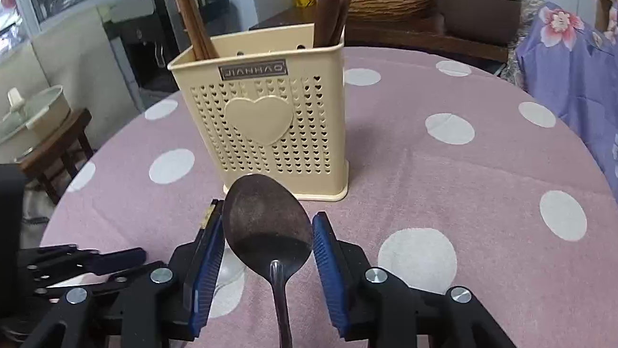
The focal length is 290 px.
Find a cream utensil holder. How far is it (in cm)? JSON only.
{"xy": [266, 106], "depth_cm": 22.7}
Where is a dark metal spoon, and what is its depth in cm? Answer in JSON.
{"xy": [268, 230], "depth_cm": 11.1}
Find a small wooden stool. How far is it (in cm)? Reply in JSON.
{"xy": [71, 132], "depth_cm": 55.2}
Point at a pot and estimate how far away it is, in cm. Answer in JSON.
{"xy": [31, 119], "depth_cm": 51.2}
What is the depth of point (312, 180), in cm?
27.3
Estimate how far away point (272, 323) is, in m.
0.192
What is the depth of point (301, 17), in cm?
91.7
